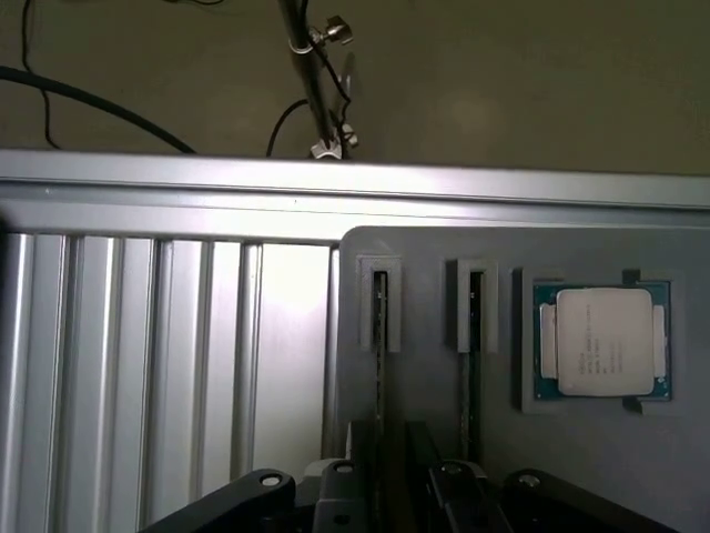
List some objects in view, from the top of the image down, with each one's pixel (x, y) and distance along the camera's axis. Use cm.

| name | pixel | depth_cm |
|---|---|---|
| metal stand pole | [307, 64] | 39.3 |
| gray plastic tray | [652, 460] | 18.2 |

